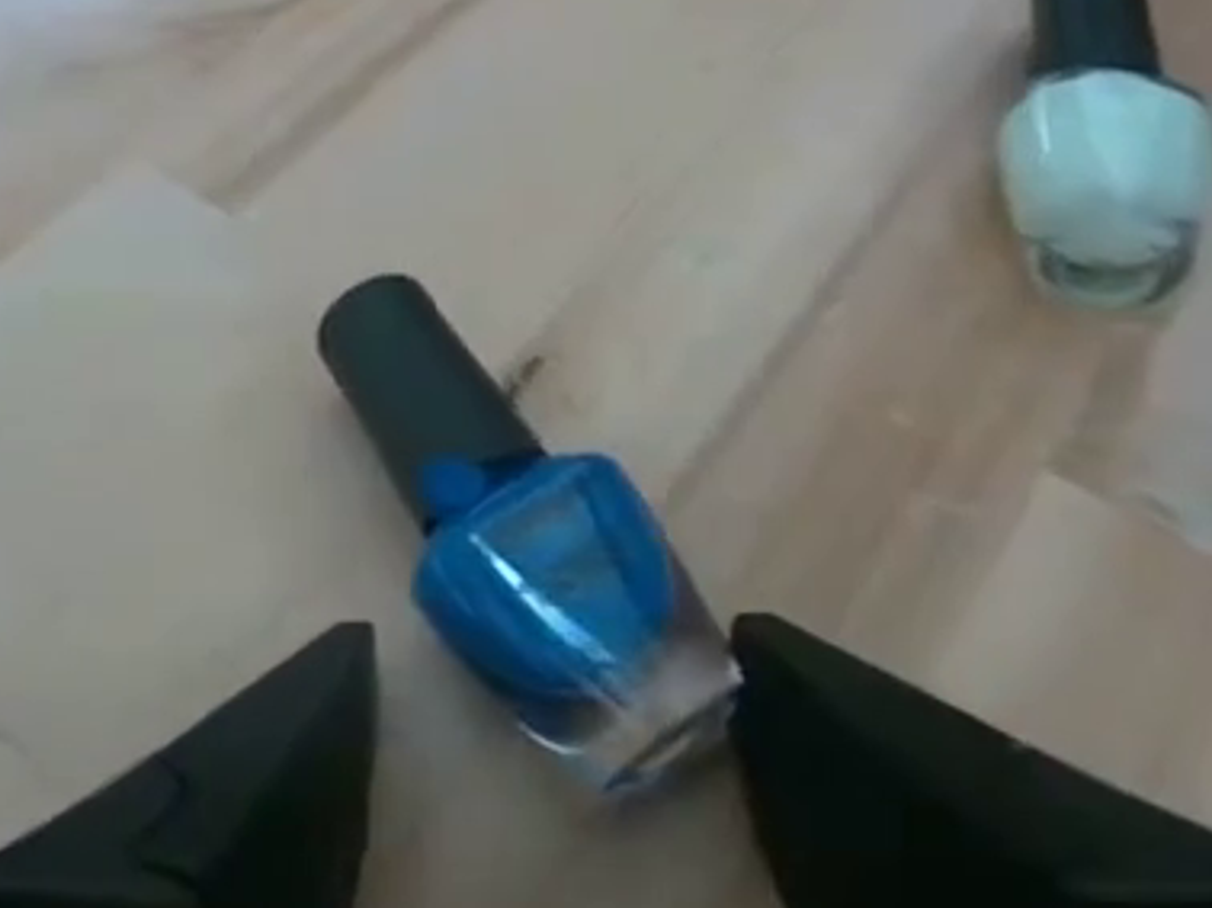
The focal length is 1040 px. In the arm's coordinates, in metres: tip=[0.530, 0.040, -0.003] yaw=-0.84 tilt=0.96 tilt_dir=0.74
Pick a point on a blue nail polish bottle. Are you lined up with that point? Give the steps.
Blue nail polish bottle: pixel (527, 569)
Going straight down, the gripper lands at: (564, 643)
Offset right in the picture ≈ -0.004 m
Offset up in the picture ≈ 0.000 m
Picture right, in the arm's axes = (cos(yaw), sin(yaw)) = (cos(-0.84), sin(-0.84)) = (0.667, -0.745)
Picture up, in the arm's axes = (-sin(yaw), cos(yaw)) = (0.745, 0.667)
Move = offset right × picture right + offset up × picture up = -0.004 × (0.667, -0.745) + 0.000 × (0.745, 0.667) = (-0.003, 0.003) m
Target = tip + move = (0.530, 0.040) + (-0.003, 0.003) = (0.527, 0.043) m
Length of the move = √((-0.003)² + 0.003²) = 0.004 m
Lined up (within 0.02 m)? 0.004 < 0.02, so yes
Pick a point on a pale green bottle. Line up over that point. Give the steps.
Pale green bottle: pixel (1104, 149)
Going straight down, the gripper lands at: (564, 643)
Offset right in the picture ≈ 0.075 m
Offset up in the picture ≈ 0.066 m
Picture right, in the arm's axes = (cos(yaw), sin(yaw)) = (cos(-0.84), sin(-0.84)) = (0.667, -0.745)
Picture up, in the arm's axes = (-sin(yaw), cos(yaw)) = (0.745, 0.667)
Move = offset right × picture right + offset up × picture up = 0.075 × (0.667, -0.745) + 0.066 × (0.745, 0.667) = (0.099, -0.012) m
Target = tip + move = (0.530, 0.040) + (0.099, -0.012) = (0.629, 0.028) m
Length of the move = √(0.099² + (-0.012)²) = 0.100 m
Already lined up (within 0.02 m)? 0.100 ≥ 0.02, so no
